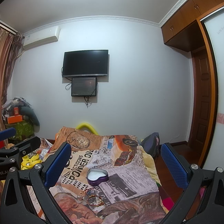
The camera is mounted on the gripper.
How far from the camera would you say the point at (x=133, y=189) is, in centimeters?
34.4cm
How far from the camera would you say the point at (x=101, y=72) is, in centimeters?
153.0cm
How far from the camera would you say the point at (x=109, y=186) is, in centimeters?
37.2cm
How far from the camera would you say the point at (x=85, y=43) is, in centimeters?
150.6cm
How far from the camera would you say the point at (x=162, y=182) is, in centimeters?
99.9cm
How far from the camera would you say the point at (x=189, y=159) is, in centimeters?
135.1cm
